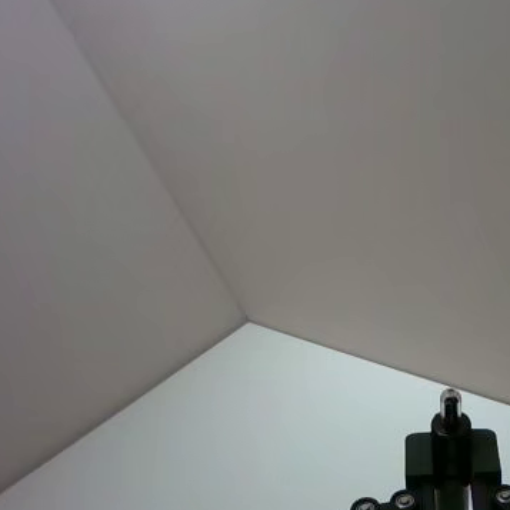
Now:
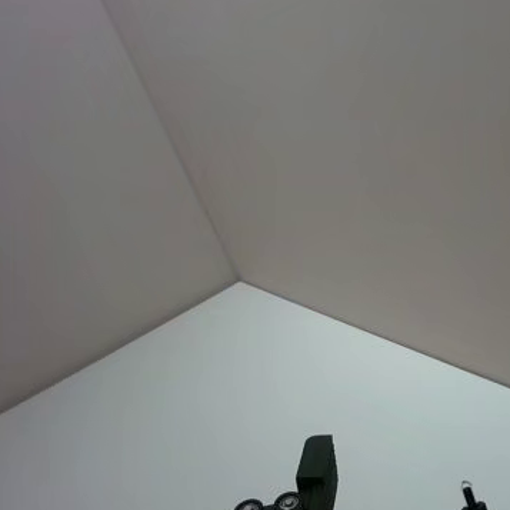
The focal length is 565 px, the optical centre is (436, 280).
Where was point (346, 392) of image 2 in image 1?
[359, 424]
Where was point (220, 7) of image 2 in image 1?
[206, 69]
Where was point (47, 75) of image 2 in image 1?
[49, 144]
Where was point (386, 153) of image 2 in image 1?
[375, 194]
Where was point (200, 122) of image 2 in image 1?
[197, 174]
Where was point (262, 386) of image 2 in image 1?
[277, 425]
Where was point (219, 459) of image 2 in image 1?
[241, 501]
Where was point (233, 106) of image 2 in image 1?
[226, 158]
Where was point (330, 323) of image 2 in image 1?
[339, 357]
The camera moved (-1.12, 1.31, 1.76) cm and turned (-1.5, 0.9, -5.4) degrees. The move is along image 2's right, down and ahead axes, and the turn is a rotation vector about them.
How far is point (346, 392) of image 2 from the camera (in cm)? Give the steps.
In image 1: (359, 424)
Lens distortion: small
With the camera's turn undone = (359, 424) rotated by (1.5, -0.9, 5.4) degrees = (338, 400)
Parallax in x = 338 - 346 = -8 px, too small to triangulate
Depth: about 57.4 cm
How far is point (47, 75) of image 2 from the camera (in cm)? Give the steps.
In image 1: (49, 144)
Lens distortion: too large to triangulate
Depth: about 65.1 cm
